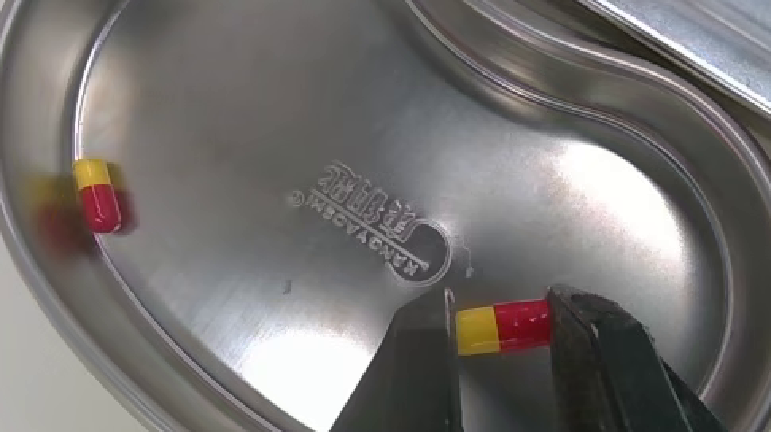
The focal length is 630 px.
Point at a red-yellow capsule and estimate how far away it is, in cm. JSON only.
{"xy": [100, 207], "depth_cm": 14.2}
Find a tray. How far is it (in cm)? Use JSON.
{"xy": [337, 129], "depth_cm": 15.1}
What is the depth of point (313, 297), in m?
0.147
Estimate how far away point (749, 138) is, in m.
0.120
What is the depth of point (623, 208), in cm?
14.0
